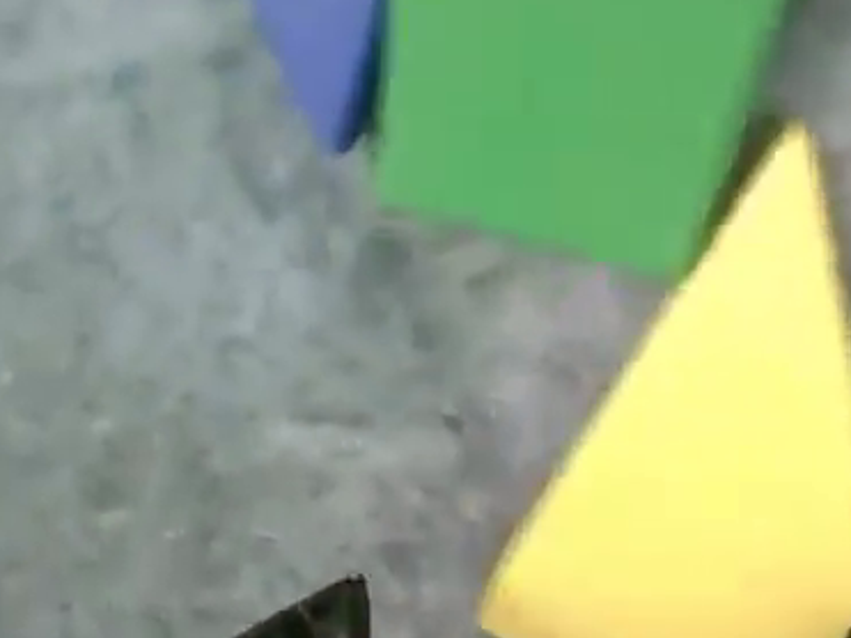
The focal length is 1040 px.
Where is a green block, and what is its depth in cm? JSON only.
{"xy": [579, 37], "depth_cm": 9.9}
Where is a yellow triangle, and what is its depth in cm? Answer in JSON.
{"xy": [700, 554], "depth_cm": 12.5}
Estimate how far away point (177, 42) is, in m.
0.119
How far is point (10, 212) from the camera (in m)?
0.133
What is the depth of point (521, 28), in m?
0.100
